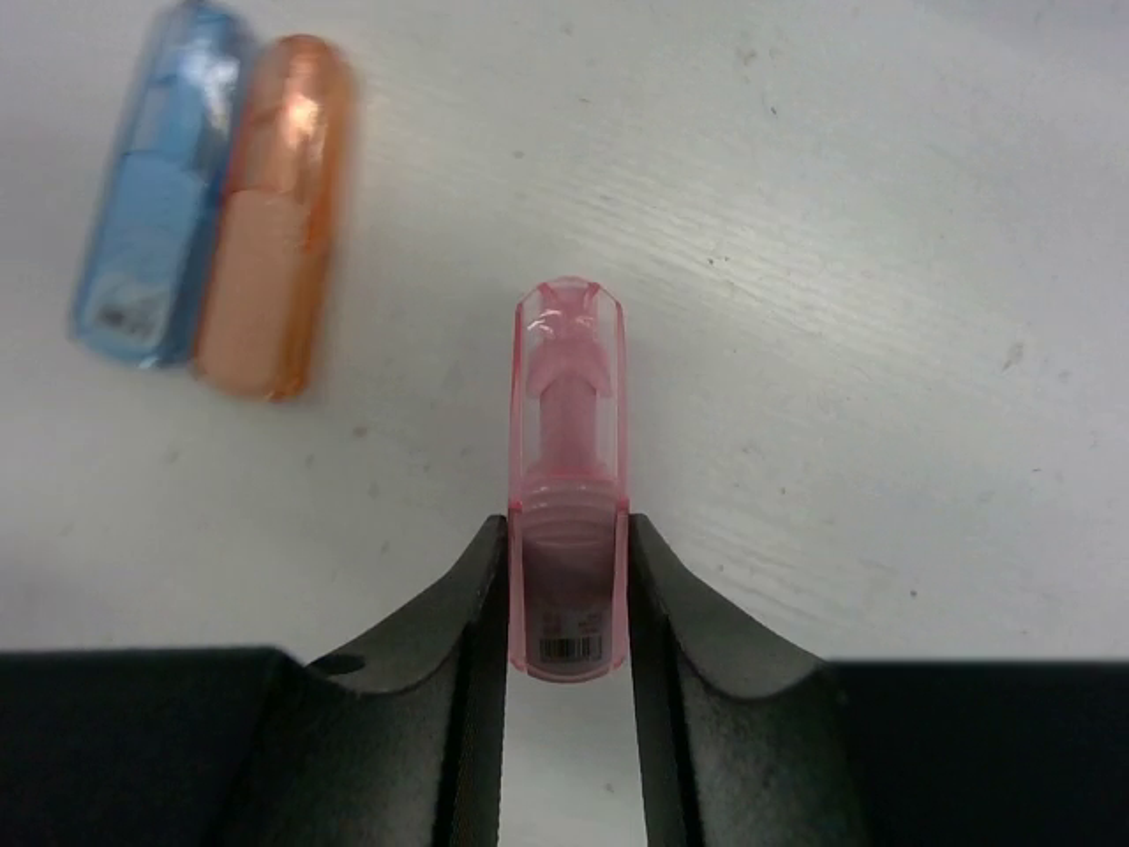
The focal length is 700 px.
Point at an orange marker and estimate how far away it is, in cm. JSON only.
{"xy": [269, 283], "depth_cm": 15.3}
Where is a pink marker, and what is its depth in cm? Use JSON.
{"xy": [567, 401], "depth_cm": 13.1}
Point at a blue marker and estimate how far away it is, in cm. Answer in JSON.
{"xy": [134, 309], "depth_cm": 15.3}
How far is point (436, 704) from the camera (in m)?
0.061
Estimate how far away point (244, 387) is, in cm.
15.7
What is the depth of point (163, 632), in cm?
18.3
